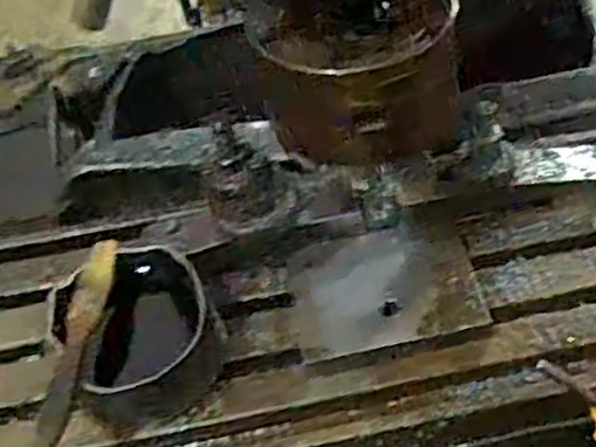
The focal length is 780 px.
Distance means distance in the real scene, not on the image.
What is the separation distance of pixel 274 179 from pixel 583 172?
23.2 cm

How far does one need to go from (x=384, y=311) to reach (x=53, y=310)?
0.217 meters

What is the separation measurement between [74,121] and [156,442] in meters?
0.400

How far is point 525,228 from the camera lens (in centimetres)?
57.1

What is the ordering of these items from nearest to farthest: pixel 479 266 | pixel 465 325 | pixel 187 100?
pixel 465 325 < pixel 479 266 < pixel 187 100

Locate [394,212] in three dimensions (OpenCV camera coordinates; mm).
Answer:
(71, -8, 573)

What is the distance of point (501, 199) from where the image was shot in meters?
0.569

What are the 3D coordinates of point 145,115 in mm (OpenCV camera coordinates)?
(-152, -110, 815)

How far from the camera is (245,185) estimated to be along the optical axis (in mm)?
556

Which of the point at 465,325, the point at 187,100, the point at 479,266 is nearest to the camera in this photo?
the point at 465,325

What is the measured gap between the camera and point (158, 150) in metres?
0.683

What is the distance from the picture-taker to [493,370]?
1.711ft

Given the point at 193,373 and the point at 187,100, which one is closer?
the point at 193,373

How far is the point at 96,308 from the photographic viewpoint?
0.522m

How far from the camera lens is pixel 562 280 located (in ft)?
1.802

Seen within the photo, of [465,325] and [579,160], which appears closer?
[465,325]

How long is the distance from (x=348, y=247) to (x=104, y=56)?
373 mm

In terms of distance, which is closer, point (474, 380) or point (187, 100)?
point (474, 380)

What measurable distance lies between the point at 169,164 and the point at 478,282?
289mm

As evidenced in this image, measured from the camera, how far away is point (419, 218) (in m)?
0.573

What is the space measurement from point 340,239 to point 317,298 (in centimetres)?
4.9

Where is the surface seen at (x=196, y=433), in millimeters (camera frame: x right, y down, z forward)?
(-67, 140, 534)

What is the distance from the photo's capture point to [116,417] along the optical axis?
52.6cm
